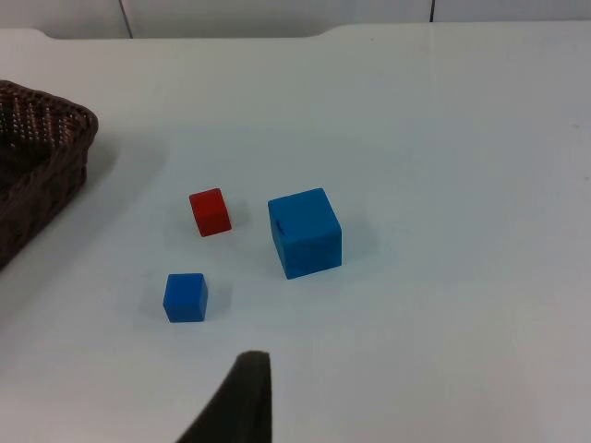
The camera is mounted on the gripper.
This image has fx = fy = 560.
Prompt: From the camera's view, which of the two is not the rightmost: the small blue cube located at <305, 223> or the red block located at <208, 205>?
Response: the red block

Prompt: Suppose a toss meant for the small blue cube located at <305, 223> hit the red block located at <208, 205> instead. Did it go wide to the left or right of the target, as seen by the camera?
Response: left

